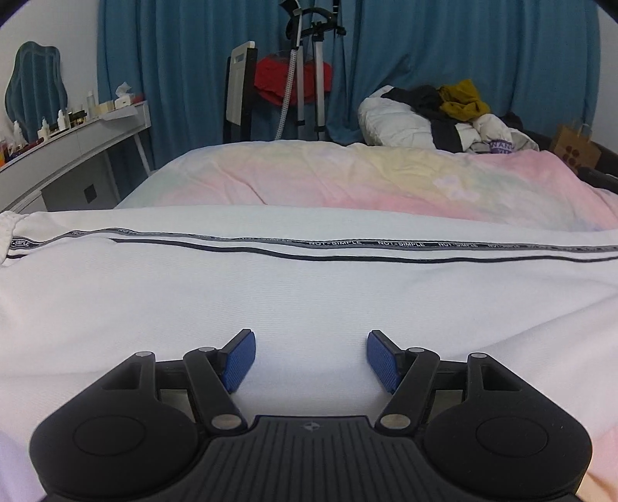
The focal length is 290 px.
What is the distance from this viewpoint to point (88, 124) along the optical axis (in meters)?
0.883

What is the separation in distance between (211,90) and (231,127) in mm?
368

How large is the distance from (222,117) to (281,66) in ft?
1.613

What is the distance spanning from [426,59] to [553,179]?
3.832 ft

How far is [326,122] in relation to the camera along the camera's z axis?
4.510 ft

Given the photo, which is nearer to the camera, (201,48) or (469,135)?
(469,135)

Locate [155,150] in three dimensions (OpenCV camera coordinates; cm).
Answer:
(-101.8, -77.4, 155.9)

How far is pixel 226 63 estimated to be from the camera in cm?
123.4

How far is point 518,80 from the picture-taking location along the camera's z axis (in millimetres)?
1014

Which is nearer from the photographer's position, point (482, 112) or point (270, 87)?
point (482, 112)

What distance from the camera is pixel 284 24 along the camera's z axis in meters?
1.087

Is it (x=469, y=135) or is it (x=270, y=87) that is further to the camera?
(x=270, y=87)

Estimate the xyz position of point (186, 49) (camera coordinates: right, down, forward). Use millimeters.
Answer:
(-714, -1247, 1161)

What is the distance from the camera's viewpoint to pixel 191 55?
1.192 metres

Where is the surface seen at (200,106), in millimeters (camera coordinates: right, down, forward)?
(-651, -945, 1392)

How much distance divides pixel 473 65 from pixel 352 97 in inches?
28.13

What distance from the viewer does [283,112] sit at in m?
1.176

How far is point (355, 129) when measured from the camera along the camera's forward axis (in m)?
1.389

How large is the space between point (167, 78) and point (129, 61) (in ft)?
1.130

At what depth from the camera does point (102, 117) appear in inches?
37.10

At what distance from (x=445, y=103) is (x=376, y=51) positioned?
498 millimetres
